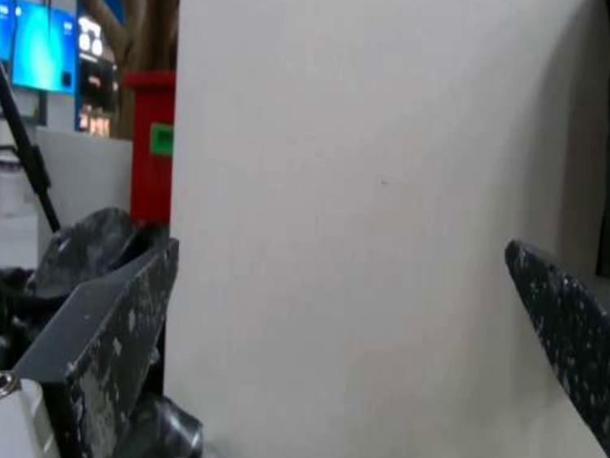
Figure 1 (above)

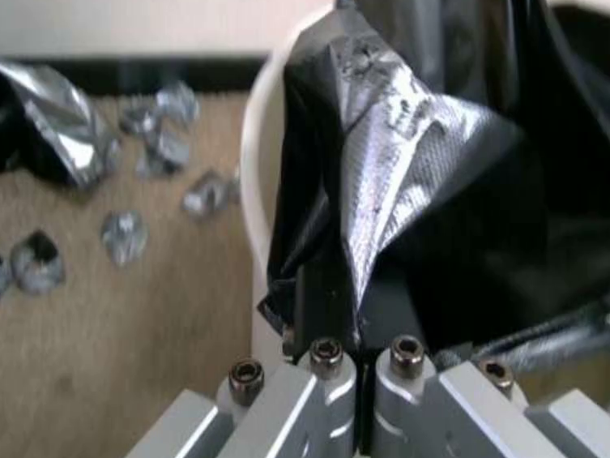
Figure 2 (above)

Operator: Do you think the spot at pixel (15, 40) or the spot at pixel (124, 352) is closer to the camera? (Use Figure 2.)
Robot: spot at pixel (124, 352)
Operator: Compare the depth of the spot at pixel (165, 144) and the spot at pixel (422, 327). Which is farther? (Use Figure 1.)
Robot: spot at pixel (165, 144)
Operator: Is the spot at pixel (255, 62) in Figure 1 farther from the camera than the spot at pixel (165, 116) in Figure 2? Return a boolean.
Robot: False
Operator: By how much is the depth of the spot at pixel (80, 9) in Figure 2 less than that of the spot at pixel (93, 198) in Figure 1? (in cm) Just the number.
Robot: 32.1
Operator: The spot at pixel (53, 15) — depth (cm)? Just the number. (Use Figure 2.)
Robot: 47.3
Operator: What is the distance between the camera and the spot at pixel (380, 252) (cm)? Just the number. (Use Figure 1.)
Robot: 46.2
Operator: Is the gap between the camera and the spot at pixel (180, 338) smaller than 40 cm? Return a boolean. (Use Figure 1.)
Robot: False
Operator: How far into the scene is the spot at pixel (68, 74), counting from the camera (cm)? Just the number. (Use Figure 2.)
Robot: 52.4
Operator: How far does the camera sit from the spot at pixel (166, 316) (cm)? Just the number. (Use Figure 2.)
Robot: 44.0
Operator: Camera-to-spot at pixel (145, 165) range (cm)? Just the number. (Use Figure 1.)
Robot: 68.7
